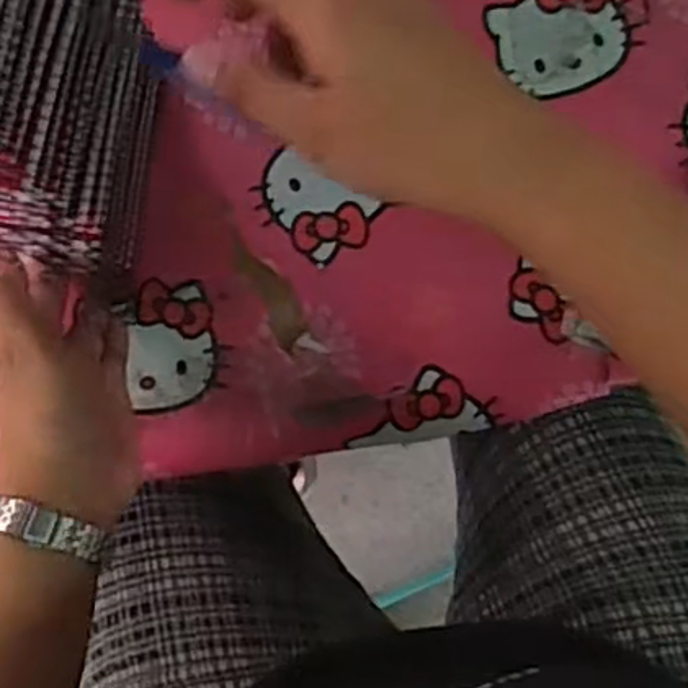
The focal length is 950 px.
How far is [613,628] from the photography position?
48.9 centimetres

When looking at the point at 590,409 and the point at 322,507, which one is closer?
the point at 590,409

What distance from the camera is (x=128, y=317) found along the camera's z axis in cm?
53.9

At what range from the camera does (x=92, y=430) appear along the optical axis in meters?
0.425

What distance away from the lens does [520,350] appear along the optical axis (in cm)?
51.9

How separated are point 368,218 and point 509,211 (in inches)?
9.17

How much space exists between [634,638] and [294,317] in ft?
0.818

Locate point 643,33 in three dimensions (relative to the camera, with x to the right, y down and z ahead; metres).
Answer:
(0.175, -0.181, 0.548)

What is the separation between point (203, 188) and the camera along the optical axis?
21.37 inches

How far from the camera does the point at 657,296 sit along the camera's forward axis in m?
0.301

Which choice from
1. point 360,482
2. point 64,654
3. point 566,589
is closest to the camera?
point 64,654

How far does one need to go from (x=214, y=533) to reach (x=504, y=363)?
20.3 cm

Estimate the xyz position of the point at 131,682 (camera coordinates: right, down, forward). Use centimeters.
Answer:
(-11.9, 19.0, 53.7)

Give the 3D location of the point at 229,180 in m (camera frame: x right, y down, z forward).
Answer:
(-0.064, -0.092, 0.544)

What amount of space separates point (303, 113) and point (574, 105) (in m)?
0.266

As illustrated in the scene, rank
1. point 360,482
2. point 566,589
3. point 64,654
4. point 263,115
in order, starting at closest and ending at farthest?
1. point 263,115
2. point 64,654
3. point 566,589
4. point 360,482

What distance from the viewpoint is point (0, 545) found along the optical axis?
0.394m

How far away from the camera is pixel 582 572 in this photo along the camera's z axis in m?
0.511

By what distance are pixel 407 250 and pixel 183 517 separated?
0.688 ft

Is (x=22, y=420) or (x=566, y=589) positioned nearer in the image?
(x=22, y=420)

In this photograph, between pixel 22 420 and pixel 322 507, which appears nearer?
pixel 22 420

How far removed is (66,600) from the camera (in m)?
0.400

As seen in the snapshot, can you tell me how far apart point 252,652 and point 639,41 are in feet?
1.369
